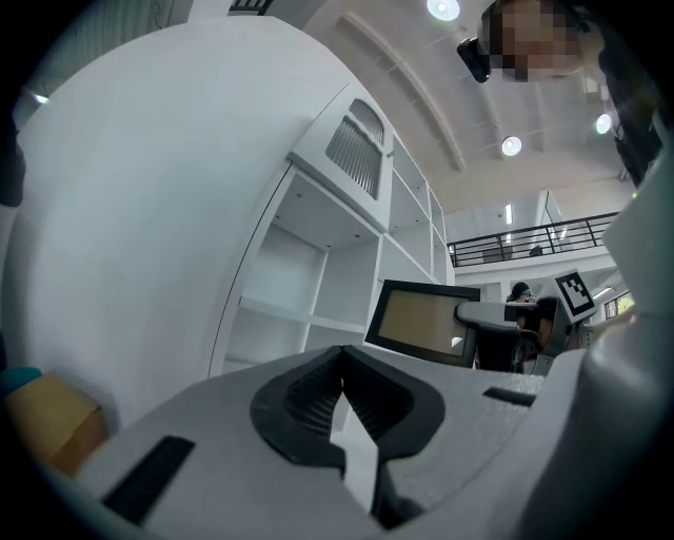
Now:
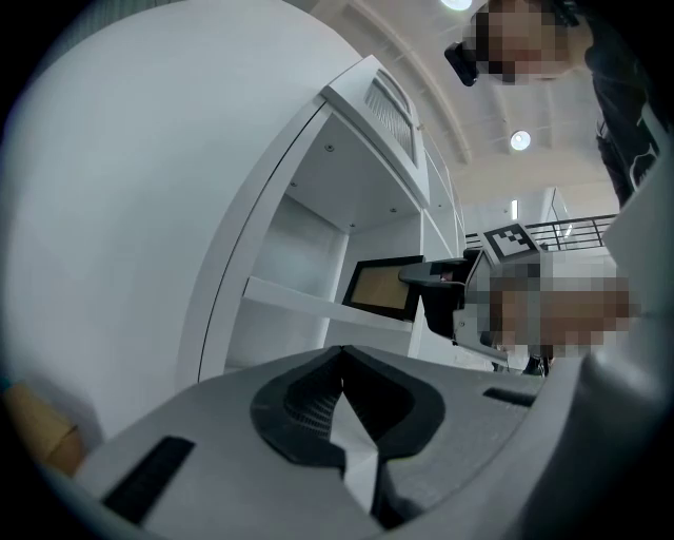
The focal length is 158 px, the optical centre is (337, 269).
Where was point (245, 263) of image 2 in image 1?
[240, 289]
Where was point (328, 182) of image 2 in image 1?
[303, 217]
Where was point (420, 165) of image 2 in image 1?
[382, 195]
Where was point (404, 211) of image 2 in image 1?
[367, 236]
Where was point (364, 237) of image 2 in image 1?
[338, 256]
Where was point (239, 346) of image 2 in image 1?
[237, 344]
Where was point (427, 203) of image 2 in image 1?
[385, 228]
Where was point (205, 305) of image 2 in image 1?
[220, 311]
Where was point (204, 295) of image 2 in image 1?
[220, 306]
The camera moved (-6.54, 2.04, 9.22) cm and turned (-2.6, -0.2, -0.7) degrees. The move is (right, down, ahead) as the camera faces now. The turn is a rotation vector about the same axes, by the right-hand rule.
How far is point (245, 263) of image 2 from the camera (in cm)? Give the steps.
Same point in image 1: (240, 289)
Lens distortion: too large to triangulate
Estimated depth ~ 9.9 cm
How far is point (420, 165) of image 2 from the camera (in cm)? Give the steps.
Same point in image 1: (382, 195)
Lens distortion: too large to triangulate
Estimated depth ~ 31.5 cm
